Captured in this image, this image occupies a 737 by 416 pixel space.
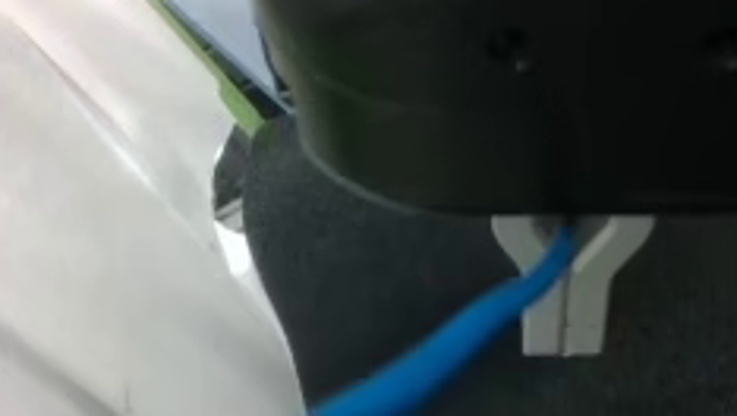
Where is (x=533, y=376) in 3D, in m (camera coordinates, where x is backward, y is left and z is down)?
(-0.630, -0.110, 0.113)

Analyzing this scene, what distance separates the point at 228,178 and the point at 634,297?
0.378 metres

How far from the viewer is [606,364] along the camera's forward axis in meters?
0.605

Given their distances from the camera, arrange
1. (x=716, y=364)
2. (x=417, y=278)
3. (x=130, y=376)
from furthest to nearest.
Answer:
(x=417, y=278) > (x=716, y=364) > (x=130, y=376)

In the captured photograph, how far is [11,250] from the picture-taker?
49.2cm

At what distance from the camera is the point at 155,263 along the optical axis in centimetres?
63.0

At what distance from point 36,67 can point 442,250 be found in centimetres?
29.0

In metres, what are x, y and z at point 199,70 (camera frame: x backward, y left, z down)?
(-0.852, 0.141, -0.115)

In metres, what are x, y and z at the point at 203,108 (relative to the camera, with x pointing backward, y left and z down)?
(-0.828, 0.135, -0.081)

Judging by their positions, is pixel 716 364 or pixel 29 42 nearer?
pixel 716 364

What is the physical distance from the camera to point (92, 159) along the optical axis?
629 millimetres

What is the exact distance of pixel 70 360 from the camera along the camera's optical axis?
1.579 feet

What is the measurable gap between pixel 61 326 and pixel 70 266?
0.166 ft

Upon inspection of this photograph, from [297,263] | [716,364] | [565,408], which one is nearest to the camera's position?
[716,364]

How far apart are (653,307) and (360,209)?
24.4 centimetres

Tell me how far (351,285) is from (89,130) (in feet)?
0.692

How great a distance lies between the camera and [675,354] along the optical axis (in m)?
0.580

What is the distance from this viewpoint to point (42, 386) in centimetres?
45.2

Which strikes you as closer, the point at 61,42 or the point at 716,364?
the point at 716,364

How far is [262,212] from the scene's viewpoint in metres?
0.791

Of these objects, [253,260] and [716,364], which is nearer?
[716,364]

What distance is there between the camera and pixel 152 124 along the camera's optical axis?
73.8 centimetres

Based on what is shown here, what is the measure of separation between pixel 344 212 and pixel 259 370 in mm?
148
